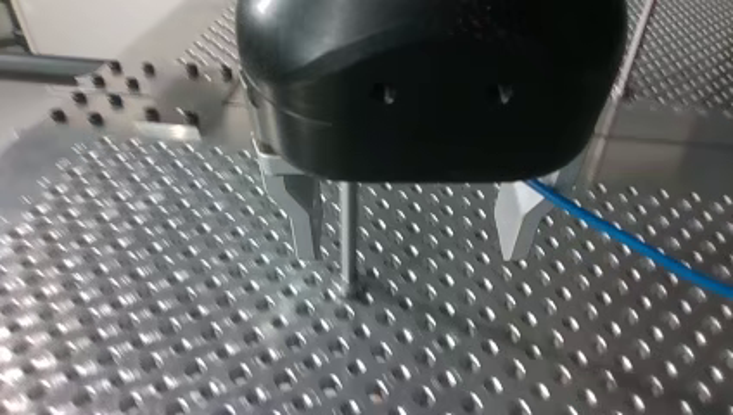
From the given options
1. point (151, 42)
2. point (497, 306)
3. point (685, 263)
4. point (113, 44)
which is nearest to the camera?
point (497, 306)

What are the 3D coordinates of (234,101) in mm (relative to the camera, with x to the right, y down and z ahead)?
(-110, -98, 420)

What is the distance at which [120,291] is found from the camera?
0.872 ft

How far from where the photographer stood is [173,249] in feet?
0.950

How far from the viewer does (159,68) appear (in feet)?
1.521

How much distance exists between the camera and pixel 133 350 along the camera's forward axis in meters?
0.240

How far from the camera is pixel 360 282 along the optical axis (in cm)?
27.5

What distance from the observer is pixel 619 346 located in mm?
249

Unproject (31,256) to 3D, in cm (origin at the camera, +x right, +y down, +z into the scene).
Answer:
(-18.2, 1.8, 28.2)

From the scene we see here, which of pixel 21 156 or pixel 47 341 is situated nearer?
pixel 47 341

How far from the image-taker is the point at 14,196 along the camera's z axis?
320mm

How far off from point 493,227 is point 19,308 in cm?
25.3

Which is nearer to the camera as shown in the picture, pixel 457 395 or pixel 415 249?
pixel 457 395

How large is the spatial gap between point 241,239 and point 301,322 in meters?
0.071

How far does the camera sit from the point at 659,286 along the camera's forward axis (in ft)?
0.921

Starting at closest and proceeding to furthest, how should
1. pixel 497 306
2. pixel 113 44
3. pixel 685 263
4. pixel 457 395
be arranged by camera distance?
pixel 457 395
pixel 497 306
pixel 685 263
pixel 113 44

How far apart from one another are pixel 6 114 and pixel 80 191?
1.428 ft

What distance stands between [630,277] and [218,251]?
0.736ft

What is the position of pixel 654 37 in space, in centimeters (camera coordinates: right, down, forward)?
(30.1, -20.0, 56.3)

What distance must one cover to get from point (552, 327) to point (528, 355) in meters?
0.021

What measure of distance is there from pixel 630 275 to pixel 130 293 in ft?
0.867

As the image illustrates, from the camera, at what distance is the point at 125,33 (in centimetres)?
167.5

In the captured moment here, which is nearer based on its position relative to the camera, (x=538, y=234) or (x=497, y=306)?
(x=497, y=306)
